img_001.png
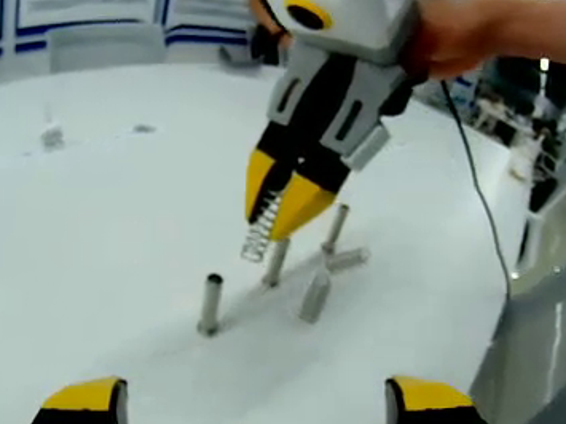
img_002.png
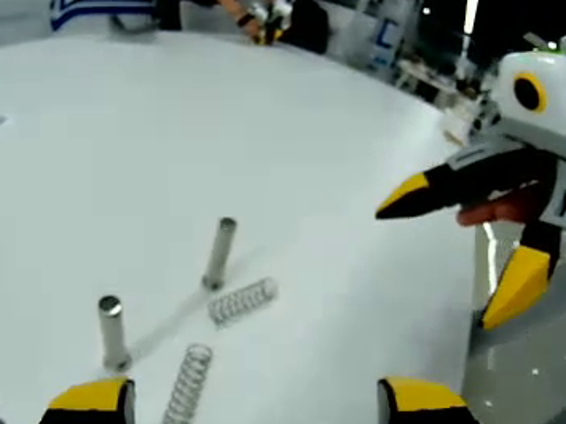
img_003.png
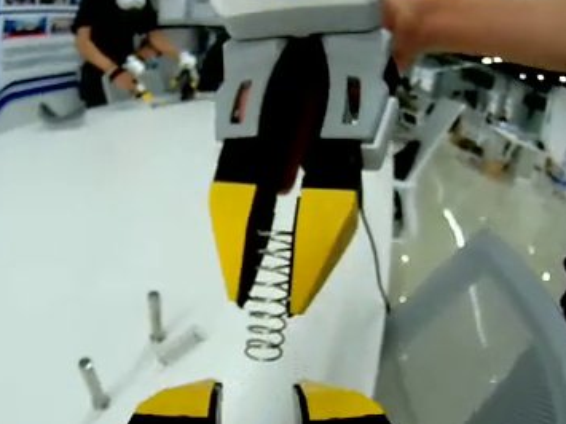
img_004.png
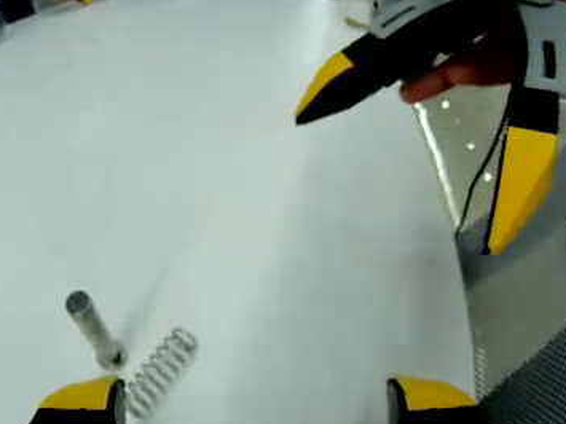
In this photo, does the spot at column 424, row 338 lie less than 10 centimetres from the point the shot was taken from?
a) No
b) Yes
a

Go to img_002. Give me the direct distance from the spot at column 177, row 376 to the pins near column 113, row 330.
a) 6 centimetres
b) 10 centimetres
a

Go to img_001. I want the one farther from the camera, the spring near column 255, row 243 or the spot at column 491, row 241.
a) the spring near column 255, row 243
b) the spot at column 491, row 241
b

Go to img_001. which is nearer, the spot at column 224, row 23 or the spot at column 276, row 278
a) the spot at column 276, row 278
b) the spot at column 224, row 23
a

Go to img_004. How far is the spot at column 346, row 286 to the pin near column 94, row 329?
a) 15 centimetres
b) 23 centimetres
a

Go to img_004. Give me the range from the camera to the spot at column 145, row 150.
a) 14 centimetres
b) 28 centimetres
b

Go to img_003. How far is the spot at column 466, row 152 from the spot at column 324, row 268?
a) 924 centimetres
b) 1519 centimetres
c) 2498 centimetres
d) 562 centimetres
d

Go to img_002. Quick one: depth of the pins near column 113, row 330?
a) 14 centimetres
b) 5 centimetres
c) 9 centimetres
a

